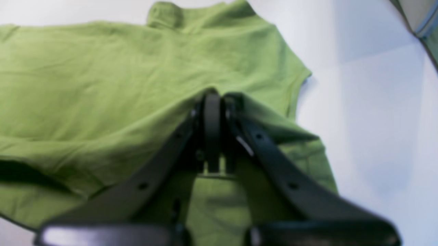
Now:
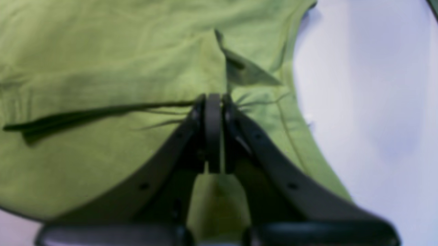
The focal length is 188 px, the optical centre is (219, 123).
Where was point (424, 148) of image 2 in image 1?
[418, 187]
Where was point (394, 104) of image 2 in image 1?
[386, 149]
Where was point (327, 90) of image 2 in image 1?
[326, 140]
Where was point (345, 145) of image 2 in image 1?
[345, 187]
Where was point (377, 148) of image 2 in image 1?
[374, 188]
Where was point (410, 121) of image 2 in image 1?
[403, 163]
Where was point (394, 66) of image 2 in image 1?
[384, 115]
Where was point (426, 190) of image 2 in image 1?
[424, 226]
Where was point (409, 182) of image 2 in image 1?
[407, 219]
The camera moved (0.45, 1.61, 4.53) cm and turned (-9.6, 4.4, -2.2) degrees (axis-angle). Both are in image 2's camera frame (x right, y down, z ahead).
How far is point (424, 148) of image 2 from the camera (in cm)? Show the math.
Match in image 1: (418, 187)
Lens distortion: too large to triangulate
Depth ≈ 15.3 cm
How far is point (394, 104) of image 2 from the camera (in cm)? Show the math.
Match in image 1: (386, 149)
Lens distortion: small
Without the rotation = (386, 149) rotated by (9.6, -4.4, 2.2) degrees = (360, 122)
Parallax in x = 360 - 394 = -34 px
Pixels from centre = 360 - 219 = 141 px
Depth = (focal length × move right - pixels from centre × move ahead) / parallax = (188 × 0.45 - 141 × 4.53) / (-34) = (84.6 - 638.73) / (-34) = -554.13 / (-34) = 16.3 cm
